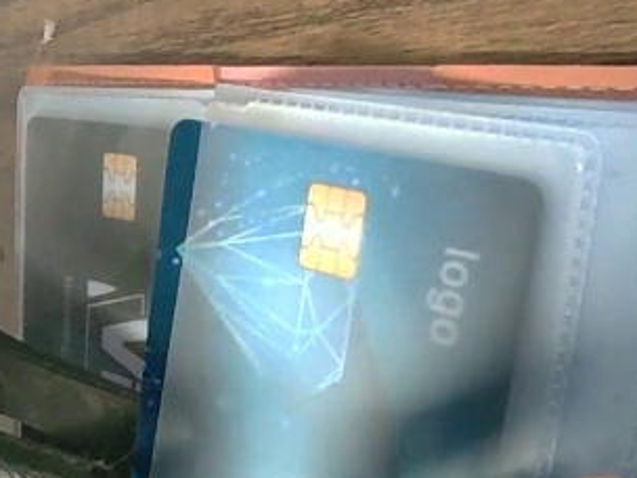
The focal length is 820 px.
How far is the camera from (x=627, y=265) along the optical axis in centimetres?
8.0

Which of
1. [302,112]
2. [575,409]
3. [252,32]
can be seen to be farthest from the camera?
[252,32]

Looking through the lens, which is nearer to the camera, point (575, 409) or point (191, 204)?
point (575, 409)

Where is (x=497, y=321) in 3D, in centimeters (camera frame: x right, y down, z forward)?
(2.0, 0.9, 8.9)

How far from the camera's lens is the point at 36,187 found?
0.16 metres

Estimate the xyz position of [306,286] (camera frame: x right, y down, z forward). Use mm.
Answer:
(-1, 6, 104)

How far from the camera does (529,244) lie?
87 millimetres

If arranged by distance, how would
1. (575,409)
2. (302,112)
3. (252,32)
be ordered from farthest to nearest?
(252,32) → (302,112) → (575,409)

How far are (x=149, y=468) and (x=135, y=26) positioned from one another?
0.271ft

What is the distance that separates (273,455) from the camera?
0.353ft

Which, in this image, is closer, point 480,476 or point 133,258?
point 480,476

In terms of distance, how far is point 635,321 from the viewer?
0.08m

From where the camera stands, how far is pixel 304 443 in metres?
0.10

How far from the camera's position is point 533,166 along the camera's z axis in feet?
0.29

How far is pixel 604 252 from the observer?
8.2cm

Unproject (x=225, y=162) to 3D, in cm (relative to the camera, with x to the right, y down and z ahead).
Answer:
(-1.2, -1.0, 11.2)

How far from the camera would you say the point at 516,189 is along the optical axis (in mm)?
88

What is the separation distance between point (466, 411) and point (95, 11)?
0.12 metres

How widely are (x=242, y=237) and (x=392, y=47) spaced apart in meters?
0.03

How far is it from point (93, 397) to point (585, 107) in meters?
0.09

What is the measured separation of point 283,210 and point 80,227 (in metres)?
0.06

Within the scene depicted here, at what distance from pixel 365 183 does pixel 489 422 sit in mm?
32

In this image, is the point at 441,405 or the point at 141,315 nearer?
the point at 441,405
